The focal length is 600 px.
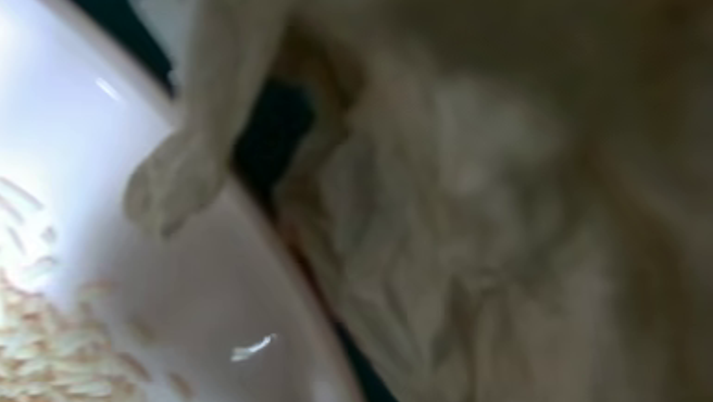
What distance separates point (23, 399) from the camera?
0.087m

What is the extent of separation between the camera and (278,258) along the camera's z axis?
8.1 cm

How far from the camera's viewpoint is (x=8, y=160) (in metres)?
0.081

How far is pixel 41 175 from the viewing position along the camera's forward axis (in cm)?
8.2

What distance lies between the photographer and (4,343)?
8.5 cm

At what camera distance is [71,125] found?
0.263ft

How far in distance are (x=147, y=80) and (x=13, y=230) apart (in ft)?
0.095

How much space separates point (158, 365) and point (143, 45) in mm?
47

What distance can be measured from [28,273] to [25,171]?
0.58 inches

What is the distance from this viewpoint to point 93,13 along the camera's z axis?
78 mm

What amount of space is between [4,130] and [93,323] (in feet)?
0.097

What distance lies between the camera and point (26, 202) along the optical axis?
82 mm

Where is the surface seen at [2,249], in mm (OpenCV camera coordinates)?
(-50, 7, 83)

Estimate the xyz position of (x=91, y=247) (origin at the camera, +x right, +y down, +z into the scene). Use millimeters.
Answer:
(-38, 7, 85)

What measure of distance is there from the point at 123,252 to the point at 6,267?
0.054 feet

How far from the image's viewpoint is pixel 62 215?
83 mm

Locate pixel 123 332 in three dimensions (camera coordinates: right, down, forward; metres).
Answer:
(-0.035, 0.020, 0.088)
